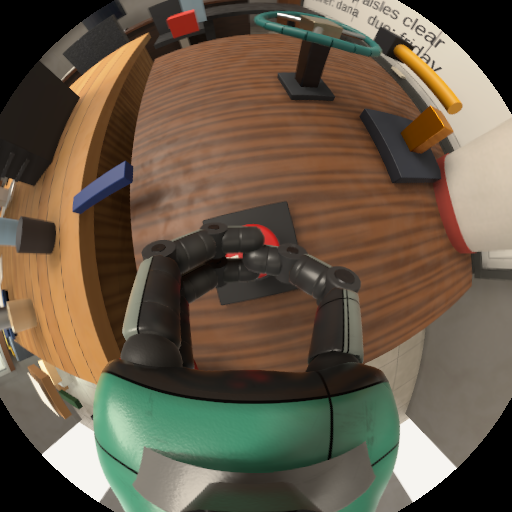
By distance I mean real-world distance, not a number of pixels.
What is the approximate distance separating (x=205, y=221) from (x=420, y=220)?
0.36 meters

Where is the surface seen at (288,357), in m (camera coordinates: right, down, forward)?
(0.046, 0.144, 0.218)

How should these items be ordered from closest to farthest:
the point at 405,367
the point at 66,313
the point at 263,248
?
the point at 263,248
the point at 66,313
the point at 405,367

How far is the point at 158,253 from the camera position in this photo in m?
0.07

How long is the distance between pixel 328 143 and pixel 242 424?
31.2 centimetres

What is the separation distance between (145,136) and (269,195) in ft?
0.87

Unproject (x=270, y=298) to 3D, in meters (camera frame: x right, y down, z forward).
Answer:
(0.019, 0.054, 0.220)

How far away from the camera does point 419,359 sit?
0.96 metres

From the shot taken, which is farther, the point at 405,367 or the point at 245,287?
the point at 405,367

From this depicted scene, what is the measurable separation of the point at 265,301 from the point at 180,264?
6.30 inches

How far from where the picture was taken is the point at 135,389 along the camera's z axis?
0.02 m

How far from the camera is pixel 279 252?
0.10 m

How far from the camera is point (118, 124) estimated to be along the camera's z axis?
321mm

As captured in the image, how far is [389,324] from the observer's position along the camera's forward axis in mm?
216

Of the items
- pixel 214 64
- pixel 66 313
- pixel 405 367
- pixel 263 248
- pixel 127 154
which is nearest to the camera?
pixel 263 248

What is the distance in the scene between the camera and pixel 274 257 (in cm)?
10.0

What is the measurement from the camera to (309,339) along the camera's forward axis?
218 millimetres

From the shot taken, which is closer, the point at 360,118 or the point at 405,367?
the point at 360,118

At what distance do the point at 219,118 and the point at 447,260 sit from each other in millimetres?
527

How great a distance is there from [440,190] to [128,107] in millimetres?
944

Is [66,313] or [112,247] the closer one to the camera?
[66,313]

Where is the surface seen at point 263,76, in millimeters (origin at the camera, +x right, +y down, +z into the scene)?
(16, -371, 228)

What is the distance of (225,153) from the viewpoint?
0.739 feet
